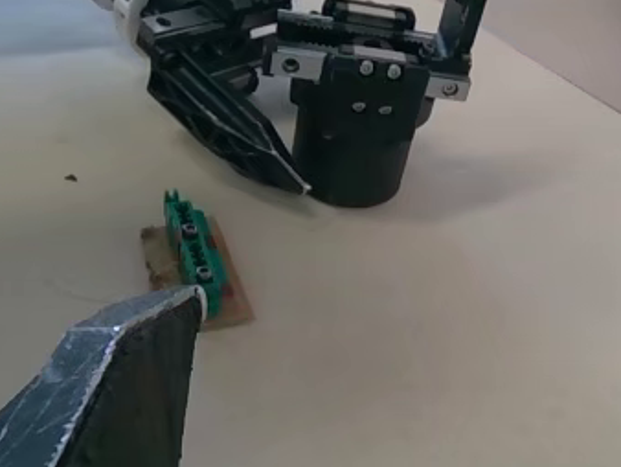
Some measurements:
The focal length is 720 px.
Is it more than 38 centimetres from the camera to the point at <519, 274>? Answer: no
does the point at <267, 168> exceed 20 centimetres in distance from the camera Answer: yes
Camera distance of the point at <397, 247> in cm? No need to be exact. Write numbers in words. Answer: twenty-eight centimetres
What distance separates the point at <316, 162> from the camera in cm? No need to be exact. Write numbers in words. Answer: twenty-eight centimetres
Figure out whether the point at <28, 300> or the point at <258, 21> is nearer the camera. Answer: the point at <28, 300>
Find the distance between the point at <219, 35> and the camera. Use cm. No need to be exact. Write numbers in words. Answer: twenty-nine centimetres
